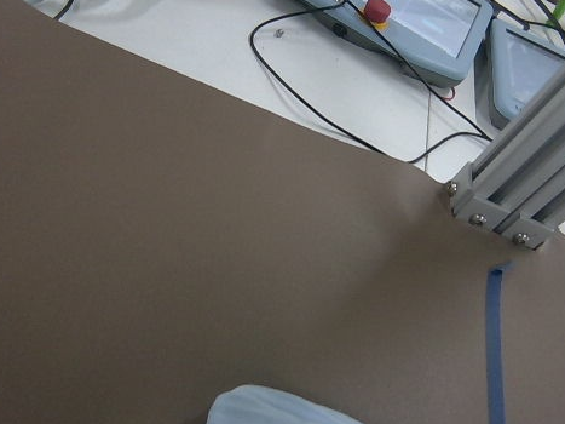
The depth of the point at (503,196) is 14 inches.
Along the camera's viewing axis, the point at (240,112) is 13 inches out.
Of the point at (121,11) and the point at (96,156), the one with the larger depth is the point at (121,11).
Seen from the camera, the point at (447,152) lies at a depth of 21 inches.
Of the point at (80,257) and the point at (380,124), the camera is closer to the point at (80,257).
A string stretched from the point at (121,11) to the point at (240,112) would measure 10 inches.
